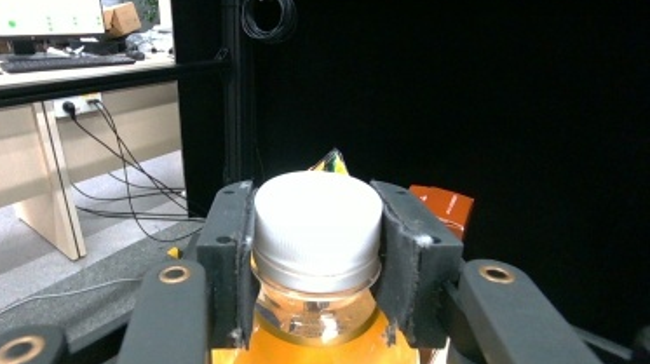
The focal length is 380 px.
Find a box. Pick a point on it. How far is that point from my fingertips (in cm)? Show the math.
Where the fingertips would meet: pixel (313, 209), depth ≈ 11.4 cm
Box: pixel (122, 23), depth ≈ 166.5 cm
Forward = object depth − fingertip depth = 166.5 − 11.4 = 155.1 cm
Right of the fingertips ≈ -70.8 cm
Down from the fingertips ≈ -72.2 cm
Total distance = √(forward² + right² + down²) = √(155.1² + (-70.8)² + (-72.2)²) = 185.2 cm
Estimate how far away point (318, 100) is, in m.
1.190
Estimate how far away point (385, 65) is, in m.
1.034
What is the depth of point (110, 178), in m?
2.102
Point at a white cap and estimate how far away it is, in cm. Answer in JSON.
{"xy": [323, 263], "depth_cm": 7.6}
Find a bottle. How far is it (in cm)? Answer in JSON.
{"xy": [323, 349], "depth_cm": 7.7}
